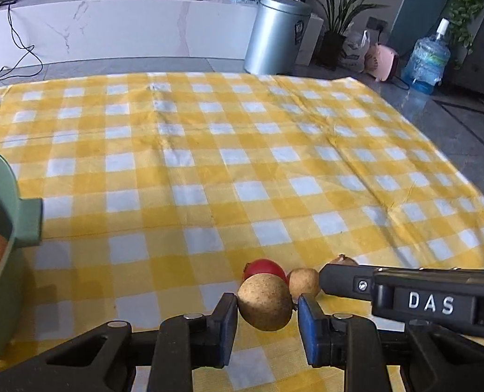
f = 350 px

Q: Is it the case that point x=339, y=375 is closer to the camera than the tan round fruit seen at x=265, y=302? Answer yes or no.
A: No.
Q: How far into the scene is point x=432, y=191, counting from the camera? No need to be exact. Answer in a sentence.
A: The depth is 42 cm.
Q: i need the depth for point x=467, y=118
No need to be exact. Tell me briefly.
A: 214 cm.
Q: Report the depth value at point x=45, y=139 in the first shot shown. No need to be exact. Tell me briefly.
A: Depth: 35 cm.
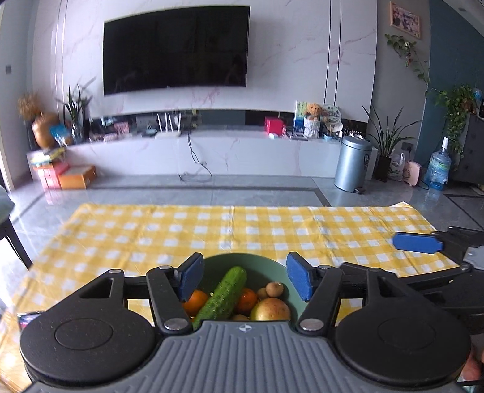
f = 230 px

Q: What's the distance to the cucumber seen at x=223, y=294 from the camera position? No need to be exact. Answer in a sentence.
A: The camera is 31 cm from the cucumber seen at x=223, y=294.
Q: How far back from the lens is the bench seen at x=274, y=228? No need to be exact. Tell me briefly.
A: About 58 cm.
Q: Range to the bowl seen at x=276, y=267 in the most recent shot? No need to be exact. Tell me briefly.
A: Roughly 36 cm from the viewpoint.
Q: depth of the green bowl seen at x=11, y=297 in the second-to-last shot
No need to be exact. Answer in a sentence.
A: I'd estimate 16 cm.
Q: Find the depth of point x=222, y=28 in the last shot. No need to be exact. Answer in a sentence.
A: I'd say 142 cm.
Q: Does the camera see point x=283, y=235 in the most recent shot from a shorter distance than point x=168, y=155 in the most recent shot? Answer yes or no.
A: Yes.
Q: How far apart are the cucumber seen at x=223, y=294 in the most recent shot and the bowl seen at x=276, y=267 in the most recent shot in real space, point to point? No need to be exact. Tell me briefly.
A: Roughly 10 cm.
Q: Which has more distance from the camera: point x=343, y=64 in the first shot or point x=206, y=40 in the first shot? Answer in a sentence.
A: Point x=343, y=64 in the first shot is the more distant one.
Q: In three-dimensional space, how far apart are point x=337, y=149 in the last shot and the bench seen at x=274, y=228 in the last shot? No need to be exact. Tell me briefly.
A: Estimated: 148 cm.
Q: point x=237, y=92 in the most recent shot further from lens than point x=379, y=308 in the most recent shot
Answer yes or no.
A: Yes.
